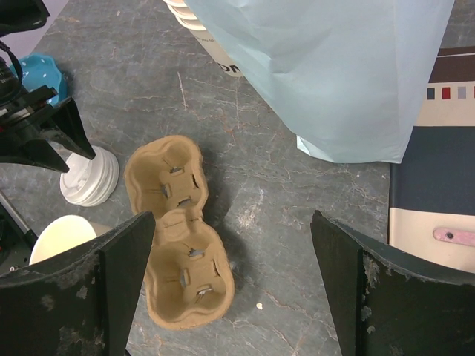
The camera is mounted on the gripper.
What's the remaining forward stroke to the brown cup carrier at x=178, y=230?
A) 3.4 in
B) 5.3 in
A
How far left or right of the fingertips is the brown cup carrier at x=178, y=230?
A) 2.4 in left
B) 2.4 in right
A
